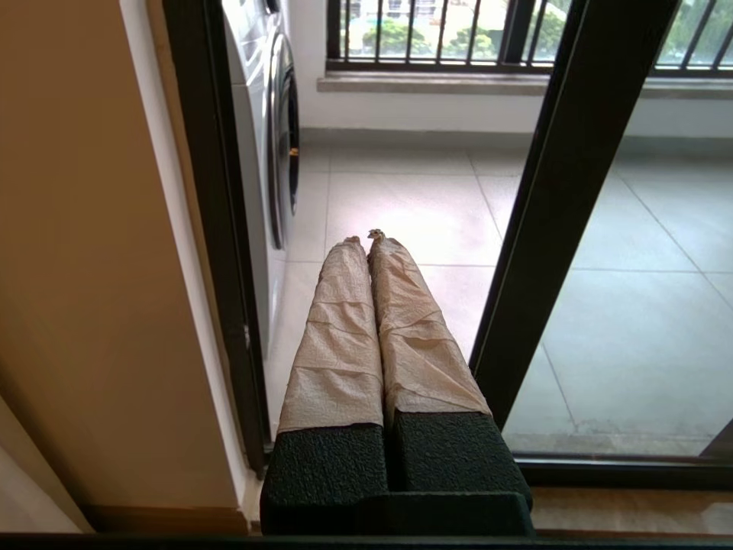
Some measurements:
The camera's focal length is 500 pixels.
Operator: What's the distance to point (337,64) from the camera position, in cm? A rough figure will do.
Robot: 244
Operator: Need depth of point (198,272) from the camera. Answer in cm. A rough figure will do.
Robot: 64
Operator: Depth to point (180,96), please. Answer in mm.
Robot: 512
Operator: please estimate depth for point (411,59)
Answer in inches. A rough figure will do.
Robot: 100
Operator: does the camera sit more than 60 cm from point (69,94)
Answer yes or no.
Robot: no
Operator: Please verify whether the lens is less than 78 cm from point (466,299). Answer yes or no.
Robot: no
